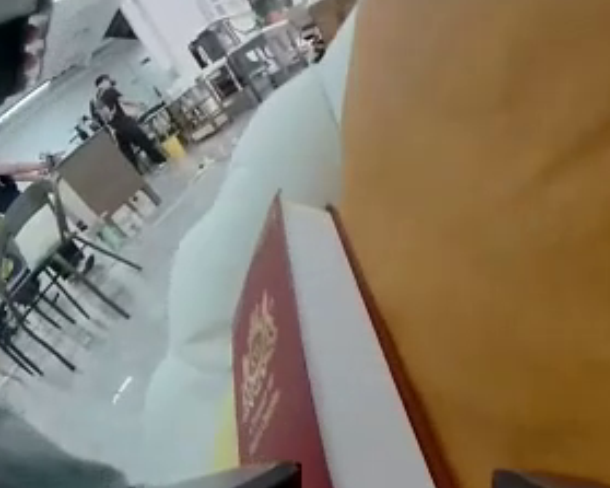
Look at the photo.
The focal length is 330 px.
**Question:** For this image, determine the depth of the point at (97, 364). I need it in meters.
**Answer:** 1.271 m

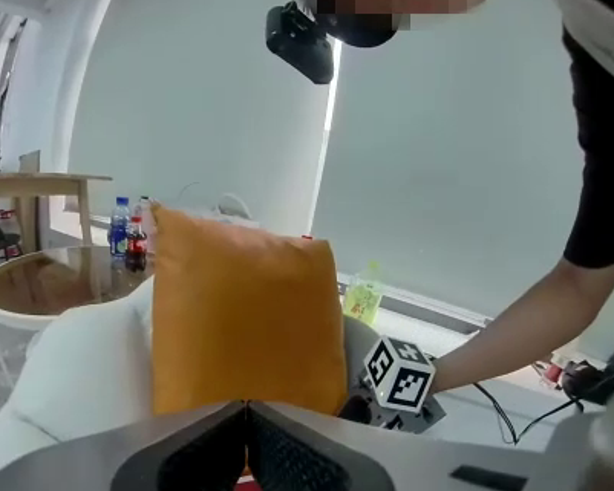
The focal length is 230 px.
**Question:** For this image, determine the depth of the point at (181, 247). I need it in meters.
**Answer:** 0.291 m

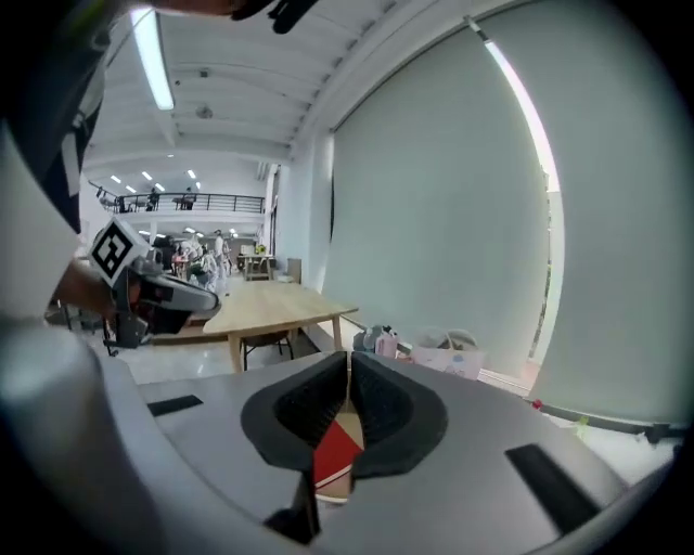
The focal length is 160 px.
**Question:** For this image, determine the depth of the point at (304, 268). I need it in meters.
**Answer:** 1.826 m

